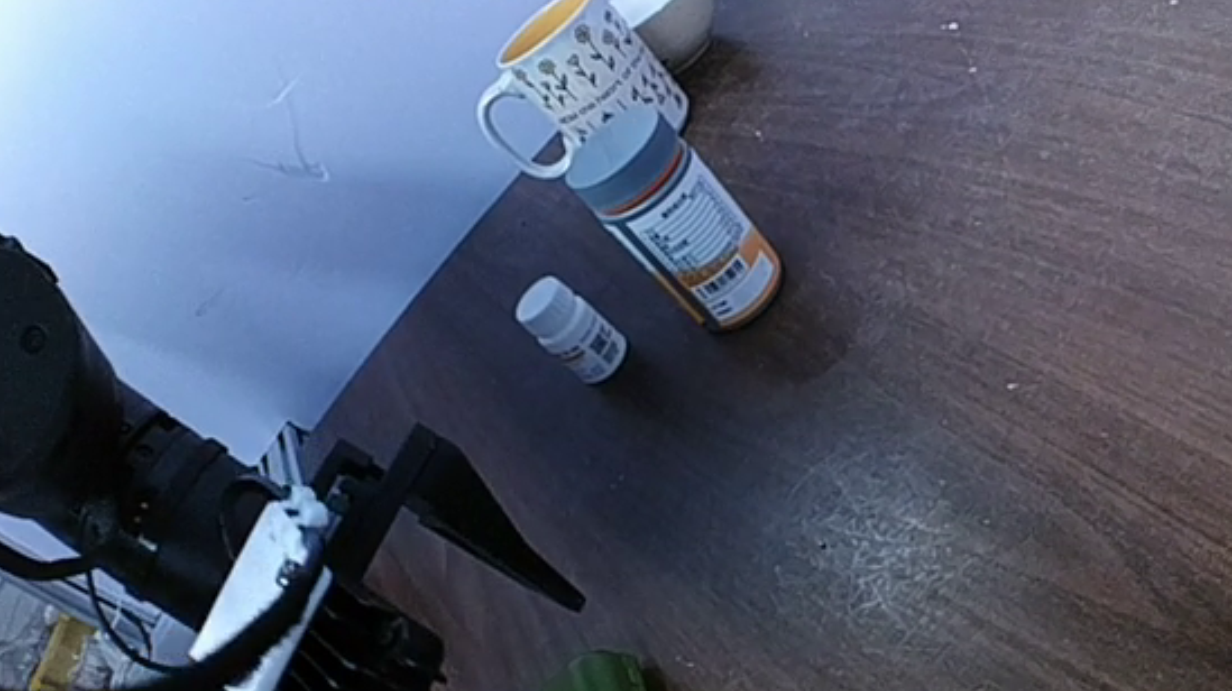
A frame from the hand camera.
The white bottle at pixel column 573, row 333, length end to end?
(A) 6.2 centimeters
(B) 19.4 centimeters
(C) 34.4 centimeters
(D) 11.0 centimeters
A
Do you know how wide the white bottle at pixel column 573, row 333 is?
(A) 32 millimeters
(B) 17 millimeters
A
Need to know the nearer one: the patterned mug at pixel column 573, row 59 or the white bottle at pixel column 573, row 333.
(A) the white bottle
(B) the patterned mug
A
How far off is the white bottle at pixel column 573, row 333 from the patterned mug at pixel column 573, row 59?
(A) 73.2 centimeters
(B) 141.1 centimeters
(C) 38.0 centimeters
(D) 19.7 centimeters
D
